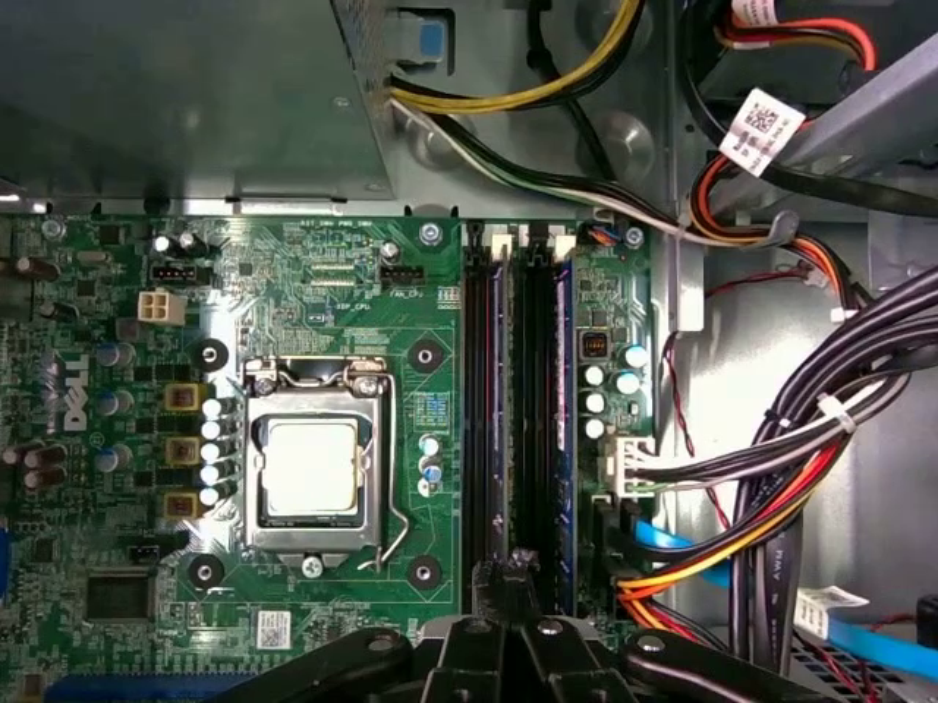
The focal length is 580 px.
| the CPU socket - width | 4.7 centimetres |
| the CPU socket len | 6.7 centimetres |
